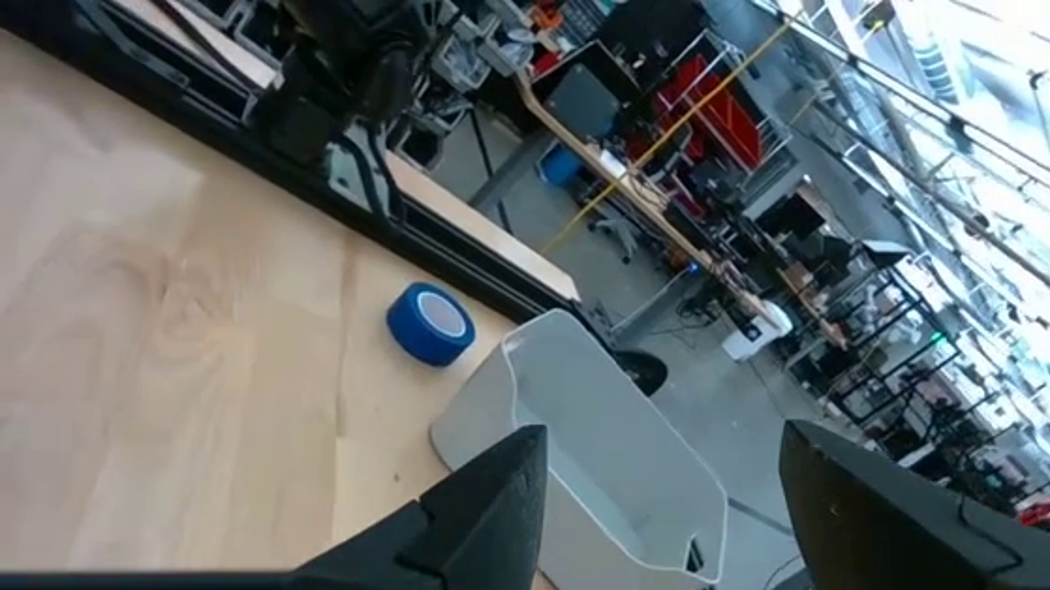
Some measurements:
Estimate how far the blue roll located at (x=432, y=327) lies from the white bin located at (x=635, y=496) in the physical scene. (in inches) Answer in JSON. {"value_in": 8.2}
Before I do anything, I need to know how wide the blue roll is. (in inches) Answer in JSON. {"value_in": 2.3}
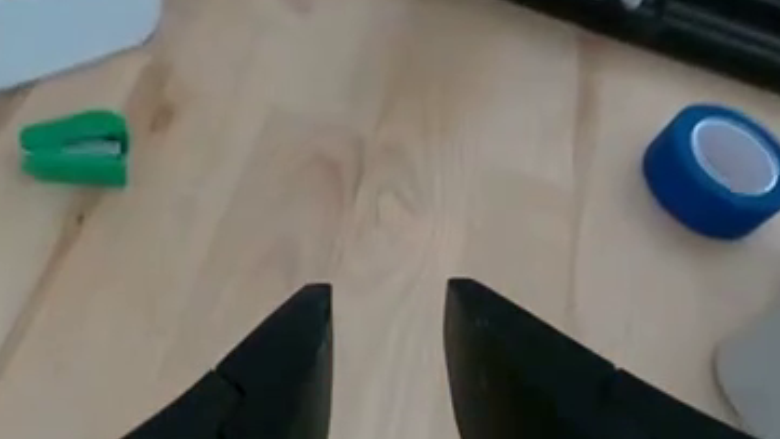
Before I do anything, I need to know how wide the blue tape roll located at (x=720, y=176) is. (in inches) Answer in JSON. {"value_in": 2.3}
